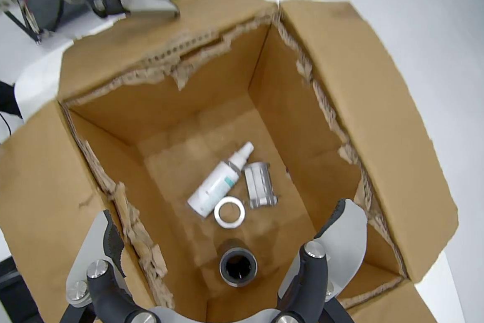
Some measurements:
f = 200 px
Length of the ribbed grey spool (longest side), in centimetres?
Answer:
6.7 centimetres
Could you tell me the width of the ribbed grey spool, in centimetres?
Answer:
3.8 centimetres
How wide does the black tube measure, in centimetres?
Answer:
5.1 centimetres
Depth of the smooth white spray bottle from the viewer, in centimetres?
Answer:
30.3 centimetres
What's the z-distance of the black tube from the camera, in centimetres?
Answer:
29.0 centimetres
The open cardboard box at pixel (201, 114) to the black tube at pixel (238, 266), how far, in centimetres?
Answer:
25.0 centimetres
